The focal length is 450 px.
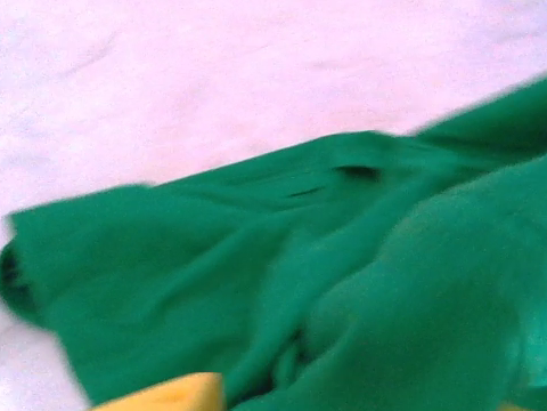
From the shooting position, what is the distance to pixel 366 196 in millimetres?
316

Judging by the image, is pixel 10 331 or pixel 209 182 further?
pixel 209 182

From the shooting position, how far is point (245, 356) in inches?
9.72

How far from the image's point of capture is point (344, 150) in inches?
13.14

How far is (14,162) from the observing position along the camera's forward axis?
0.306m

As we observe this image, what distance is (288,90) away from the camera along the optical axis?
36.6cm

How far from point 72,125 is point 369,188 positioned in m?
0.216

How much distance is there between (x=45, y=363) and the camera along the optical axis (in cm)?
25.2

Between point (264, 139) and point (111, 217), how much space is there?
12.7cm

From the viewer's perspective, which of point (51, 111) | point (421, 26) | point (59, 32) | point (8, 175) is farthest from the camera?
point (421, 26)

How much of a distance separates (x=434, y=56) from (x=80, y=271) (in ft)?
1.131

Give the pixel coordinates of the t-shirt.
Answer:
(397,295)

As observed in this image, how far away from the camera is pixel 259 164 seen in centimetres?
32.4

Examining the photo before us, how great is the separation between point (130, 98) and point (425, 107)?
0.781 feet

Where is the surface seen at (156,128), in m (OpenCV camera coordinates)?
(-0.084, -0.056, 0.333)

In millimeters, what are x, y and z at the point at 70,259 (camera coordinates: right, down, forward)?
(-114, 31, 256)

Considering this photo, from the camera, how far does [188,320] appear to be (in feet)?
0.851

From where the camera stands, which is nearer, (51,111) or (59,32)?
(51,111)
